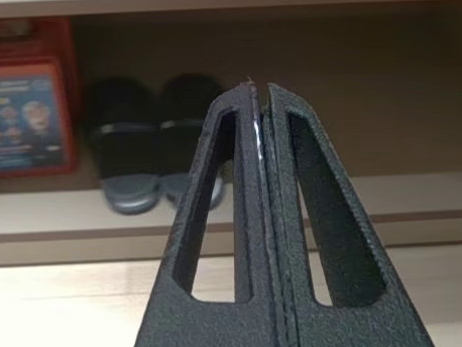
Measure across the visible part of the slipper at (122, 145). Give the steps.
Actual size ~ 10.3 cm
Opposite edges: (89, 148), (160, 143)
Size in the image = sqrt((160 - 89)**2 + (148 - 143)**2) = 71 px
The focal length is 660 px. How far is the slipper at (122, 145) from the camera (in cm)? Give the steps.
Depth = focal length * actual size / size in the image = 660 * 10.3 / 71 = 95.7 cm
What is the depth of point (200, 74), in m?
1.10
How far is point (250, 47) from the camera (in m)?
1.19
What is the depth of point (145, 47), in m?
1.19
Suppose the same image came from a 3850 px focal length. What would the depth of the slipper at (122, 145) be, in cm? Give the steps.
Depth = focal length * actual size / size in the image = 3850 * 10.3 / 71 = 558.5 cm
